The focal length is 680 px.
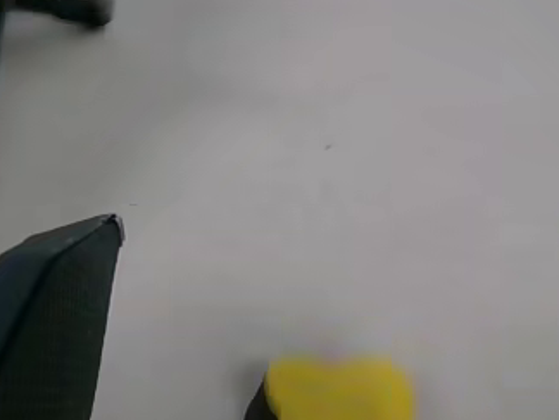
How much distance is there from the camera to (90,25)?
25.0 cm

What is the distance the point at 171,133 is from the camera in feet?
0.73

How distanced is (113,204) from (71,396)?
0.380 ft

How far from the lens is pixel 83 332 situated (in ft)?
0.28

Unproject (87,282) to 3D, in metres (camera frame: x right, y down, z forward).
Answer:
(-0.025, 0.009, 0.089)

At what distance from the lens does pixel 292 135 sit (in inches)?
9.37

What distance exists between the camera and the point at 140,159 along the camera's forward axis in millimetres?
209

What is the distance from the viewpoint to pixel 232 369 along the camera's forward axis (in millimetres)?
171

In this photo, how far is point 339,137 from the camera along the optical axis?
0.24 metres

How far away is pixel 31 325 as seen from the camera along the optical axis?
0.233 feet

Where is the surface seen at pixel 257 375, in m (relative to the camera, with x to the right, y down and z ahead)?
(-0.005, 0.041, 0.171)

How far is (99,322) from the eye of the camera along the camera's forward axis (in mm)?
95

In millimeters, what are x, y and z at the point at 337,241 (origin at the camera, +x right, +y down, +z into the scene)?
(18, 9, 209)
